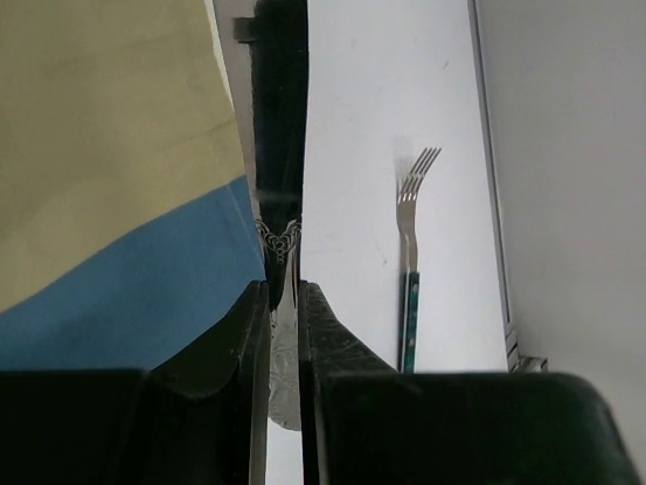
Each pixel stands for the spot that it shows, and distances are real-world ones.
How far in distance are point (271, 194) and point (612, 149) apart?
0.456 meters

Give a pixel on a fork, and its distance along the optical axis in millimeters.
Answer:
(408, 269), 370 millimeters

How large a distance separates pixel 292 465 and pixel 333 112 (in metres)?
0.234

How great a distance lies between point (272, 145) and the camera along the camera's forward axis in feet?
0.392

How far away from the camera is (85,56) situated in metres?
0.178

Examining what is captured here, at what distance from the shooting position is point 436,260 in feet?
1.333

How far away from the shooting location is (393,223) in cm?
35.3

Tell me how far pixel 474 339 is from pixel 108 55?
1.404 feet

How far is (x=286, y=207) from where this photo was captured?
12.5 cm

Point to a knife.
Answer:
[280, 104]

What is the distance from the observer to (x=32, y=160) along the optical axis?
0.170 metres

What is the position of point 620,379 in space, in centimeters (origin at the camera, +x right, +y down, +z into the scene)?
(36.8, 16.9, 57.5)

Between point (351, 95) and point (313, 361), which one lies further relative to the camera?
point (351, 95)

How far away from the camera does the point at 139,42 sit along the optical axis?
0.634ft

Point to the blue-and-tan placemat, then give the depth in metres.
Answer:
(80,130), 0.181 metres

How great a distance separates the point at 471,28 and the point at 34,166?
377 mm

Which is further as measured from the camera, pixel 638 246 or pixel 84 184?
pixel 638 246

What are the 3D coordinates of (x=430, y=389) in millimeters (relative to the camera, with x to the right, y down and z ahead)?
(8, 11, 34)

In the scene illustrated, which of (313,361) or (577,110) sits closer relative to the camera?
(313,361)

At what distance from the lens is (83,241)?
0.188 metres
